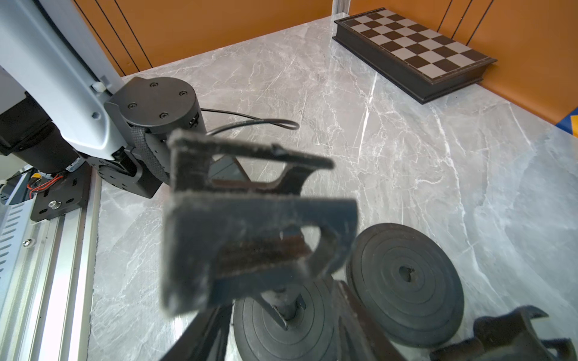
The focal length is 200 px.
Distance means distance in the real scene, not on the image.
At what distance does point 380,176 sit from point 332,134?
10.4cm

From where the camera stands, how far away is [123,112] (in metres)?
0.155

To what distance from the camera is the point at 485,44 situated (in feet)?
1.308

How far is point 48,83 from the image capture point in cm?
14.7

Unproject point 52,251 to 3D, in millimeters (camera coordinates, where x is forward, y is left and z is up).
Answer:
(268, 305, -93)

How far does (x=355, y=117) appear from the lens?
0.373 m

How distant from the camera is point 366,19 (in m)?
0.518

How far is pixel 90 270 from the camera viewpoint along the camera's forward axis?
251 millimetres

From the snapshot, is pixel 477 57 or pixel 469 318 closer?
pixel 469 318

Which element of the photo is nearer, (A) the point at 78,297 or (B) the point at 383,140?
(A) the point at 78,297

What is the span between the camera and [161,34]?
528 mm

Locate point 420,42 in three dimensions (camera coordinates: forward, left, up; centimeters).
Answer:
(43.3, -29.4, 26.8)

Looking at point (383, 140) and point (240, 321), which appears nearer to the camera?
point (240, 321)

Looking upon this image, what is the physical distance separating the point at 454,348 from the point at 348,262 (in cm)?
10.2

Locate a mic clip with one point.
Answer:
[250,219]

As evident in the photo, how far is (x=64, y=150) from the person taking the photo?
12.57 inches

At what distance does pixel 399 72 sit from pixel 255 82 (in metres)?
0.301

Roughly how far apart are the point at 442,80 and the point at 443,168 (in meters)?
0.166
